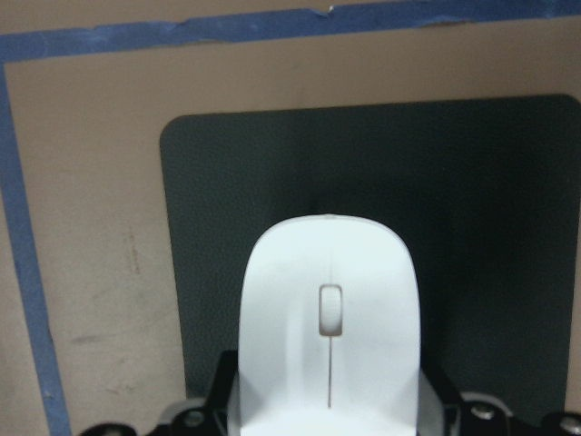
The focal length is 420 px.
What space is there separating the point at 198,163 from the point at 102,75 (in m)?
0.05

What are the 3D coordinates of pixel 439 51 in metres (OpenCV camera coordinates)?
(0.055, -0.062, 0.158)

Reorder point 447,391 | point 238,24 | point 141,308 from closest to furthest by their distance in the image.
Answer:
point 447,391
point 238,24
point 141,308

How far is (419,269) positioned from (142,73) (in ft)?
0.44

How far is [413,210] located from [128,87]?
0.12 meters

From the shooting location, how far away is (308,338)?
14.0 cm

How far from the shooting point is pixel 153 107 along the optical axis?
0.16 metres

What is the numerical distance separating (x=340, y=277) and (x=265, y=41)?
0.300 ft

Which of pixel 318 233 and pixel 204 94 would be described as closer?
pixel 318 233

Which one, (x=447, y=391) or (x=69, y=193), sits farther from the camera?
(x=69, y=193)

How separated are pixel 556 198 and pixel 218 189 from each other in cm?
13.4

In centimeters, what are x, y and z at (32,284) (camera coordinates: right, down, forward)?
(-10.9, 2.8, 17.6)

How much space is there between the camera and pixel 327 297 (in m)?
0.14

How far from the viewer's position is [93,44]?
6.25 inches

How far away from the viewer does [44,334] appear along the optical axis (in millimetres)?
180

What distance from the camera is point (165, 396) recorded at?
0.18 m

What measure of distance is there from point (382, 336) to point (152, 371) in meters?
0.10

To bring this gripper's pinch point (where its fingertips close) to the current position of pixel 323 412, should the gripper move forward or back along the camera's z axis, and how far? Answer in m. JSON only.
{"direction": "back", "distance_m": 0.019}

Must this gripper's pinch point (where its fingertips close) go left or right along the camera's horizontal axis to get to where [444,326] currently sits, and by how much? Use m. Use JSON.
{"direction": "right", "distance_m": 0.052}

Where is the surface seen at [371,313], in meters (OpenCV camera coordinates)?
(0.026, 0.032, 0.139)

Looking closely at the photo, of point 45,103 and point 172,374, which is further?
point 172,374

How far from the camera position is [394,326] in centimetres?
13.9

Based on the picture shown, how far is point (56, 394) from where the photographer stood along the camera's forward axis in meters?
0.18

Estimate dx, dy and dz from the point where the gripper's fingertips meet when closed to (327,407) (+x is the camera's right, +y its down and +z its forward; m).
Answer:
(0.000, 0.006, -0.019)

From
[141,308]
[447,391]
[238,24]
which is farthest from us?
[141,308]

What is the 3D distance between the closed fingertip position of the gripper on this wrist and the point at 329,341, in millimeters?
26

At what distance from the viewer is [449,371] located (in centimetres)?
18.0
